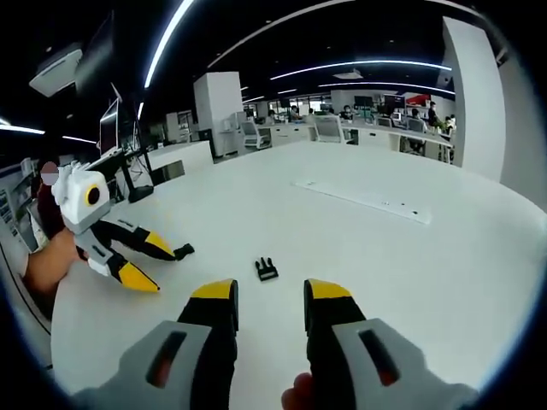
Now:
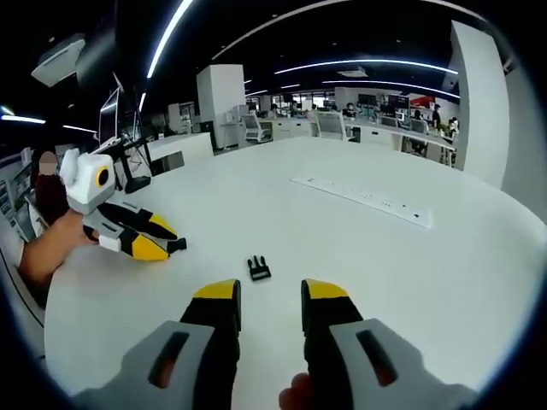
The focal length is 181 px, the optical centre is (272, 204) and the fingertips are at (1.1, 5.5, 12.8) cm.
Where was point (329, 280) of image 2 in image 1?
[332, 280]
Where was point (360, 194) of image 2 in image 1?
[360, 195]
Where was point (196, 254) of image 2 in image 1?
[200, 261]
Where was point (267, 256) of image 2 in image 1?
[273, 258]
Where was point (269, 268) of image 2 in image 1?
[276, 268]
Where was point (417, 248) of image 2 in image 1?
[417, 243]
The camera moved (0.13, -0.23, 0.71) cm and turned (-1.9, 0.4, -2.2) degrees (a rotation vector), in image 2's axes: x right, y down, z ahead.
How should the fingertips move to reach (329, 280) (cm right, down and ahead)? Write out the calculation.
In image 1: (332, 280)
Lens distortion: small
With the camera's turn undone = (332, 280) rotated by (1.9, -0.4, 2.2) degrees = (327, 275)
Disparity in y = 275 - 280 = -5 px, too small to triangulate
Depth ≈ 16.3 cm
Right of the camera ≈ 5.7 cm
Down from the camera ≈ 7.6 cm
Offset = (right, down, depth) - fingertips = (5.7, 7.6, 16.3) - (1.1, 5.5, 12.8) = (4.6, 2.1, 3.5) cm
Between the fingers? no
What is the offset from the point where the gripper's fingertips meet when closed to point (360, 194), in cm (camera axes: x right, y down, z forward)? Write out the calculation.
In image 1: (360, 195)
Lens distortion: small
With the camera's turn undone = (360, 195) rotated by (1.9, -0.4, 2.2) degrees = (359, 192)
Disparity in y = 192 - 194 = -2 px, too small to triangulate
Depth ≈ 31.1 cm
Right of the camera ≈ 16.4 cm
Down from the camera ≈ -2.0 cm
Offset = (right, down, depth) - fingertips = (16.4, -2.0, 31.1) - (1.1, 5.5, 12.8) = (15.3, -7.5, 18.3) cm
Between the fingers? no
